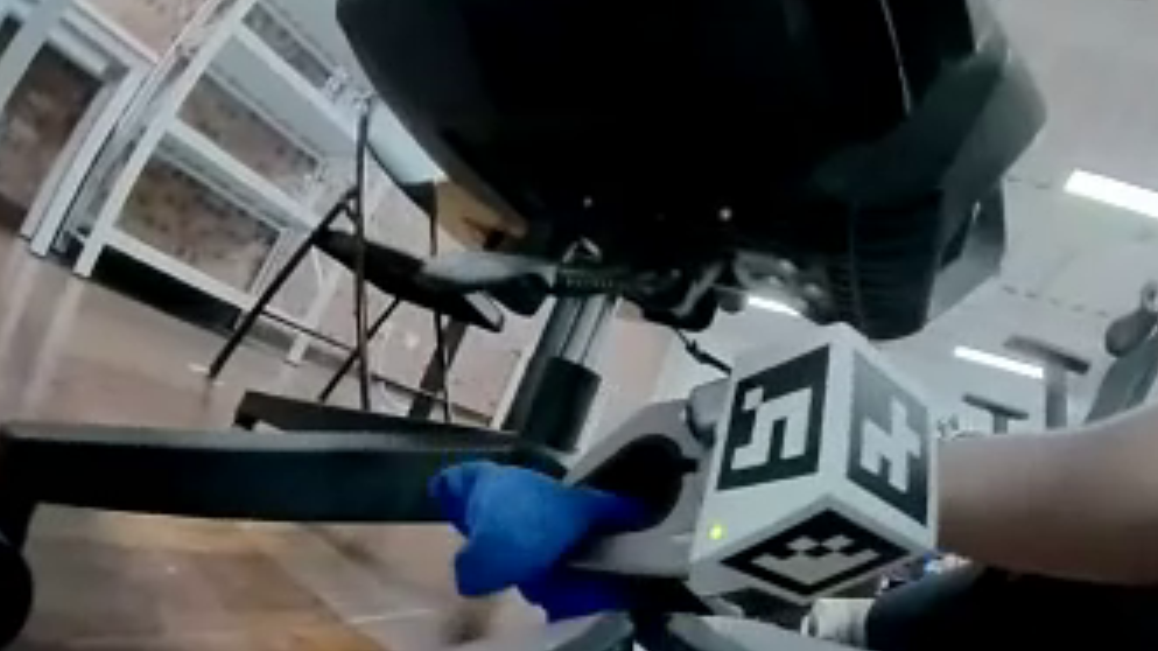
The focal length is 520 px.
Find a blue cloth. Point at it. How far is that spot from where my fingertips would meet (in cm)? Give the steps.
Where the fingertips would meet: at (677, 597), depth ~ 11.0 cm
Blue cloth: at (523, 523), depth ~ 24.9 cm
Forward = object depth - fingertip depth = 24.9 - 11.0 = 13.9 cm
Right of the fingertips ~ -6.6 cm
Down from the fingertips ~ 2.9 cm
Straight-line distance = sqrt(forward**2 + right**2 + down**2) = sqrt(13.9**2 + (-6.6)**2 + 2.9**2) = 15.7 cm
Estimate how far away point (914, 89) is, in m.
0.254
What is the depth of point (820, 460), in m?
0.160
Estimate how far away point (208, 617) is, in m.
0.243
